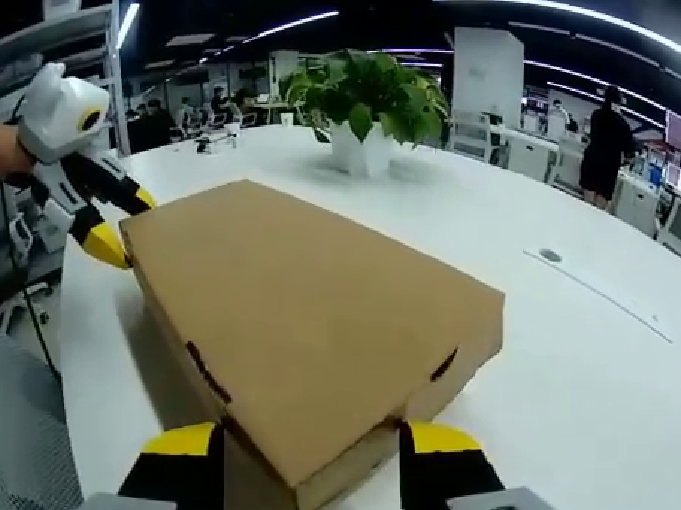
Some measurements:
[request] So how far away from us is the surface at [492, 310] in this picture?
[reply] 15.1 centimetres
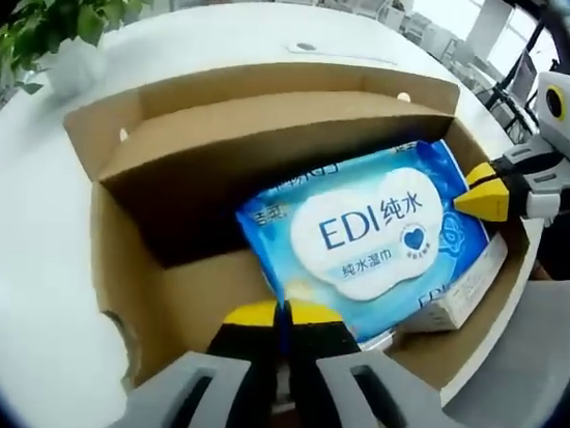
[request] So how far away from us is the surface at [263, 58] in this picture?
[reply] 30.3 centimetres
